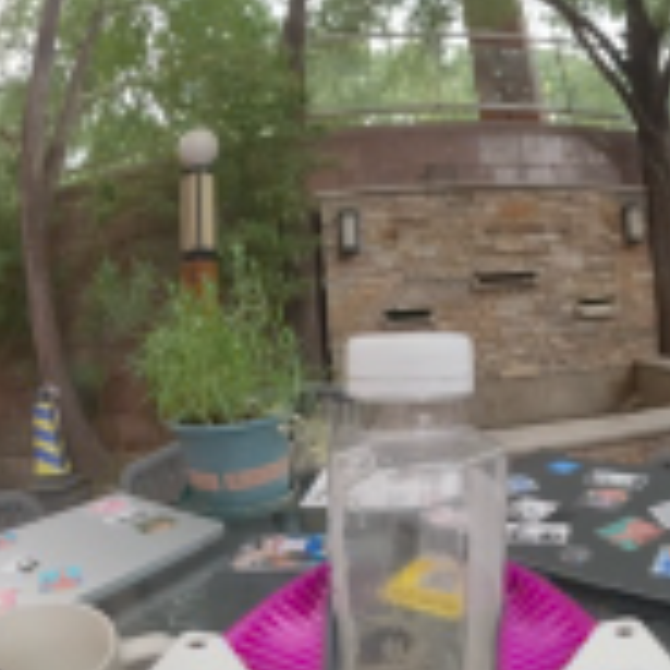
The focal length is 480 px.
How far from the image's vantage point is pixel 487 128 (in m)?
3.107

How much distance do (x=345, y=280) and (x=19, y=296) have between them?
8.072ft

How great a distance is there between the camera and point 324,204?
10.005 feet

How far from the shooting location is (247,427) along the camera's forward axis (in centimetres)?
49.4

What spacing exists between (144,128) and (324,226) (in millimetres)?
1416

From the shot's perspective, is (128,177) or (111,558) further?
(128,177)

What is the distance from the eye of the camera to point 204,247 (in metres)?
2.434

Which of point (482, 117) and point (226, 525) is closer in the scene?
point (226, 525)

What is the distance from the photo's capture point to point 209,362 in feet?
1.683

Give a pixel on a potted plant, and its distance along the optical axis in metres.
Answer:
(226, 378), 0.513 metres

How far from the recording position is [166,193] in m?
2.780

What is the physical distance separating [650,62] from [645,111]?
47.8cm

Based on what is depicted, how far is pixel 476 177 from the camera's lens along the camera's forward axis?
311.9 centimetres

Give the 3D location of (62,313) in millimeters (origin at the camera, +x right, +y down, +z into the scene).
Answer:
(-2047, -200, 3112)

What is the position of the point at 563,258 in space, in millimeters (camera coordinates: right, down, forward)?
(1589, -568, 3060)

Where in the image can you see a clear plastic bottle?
[416, 574]

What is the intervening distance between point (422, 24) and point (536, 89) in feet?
3.344

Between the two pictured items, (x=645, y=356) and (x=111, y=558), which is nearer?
(x=111, y=558)

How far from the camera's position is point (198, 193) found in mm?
2418
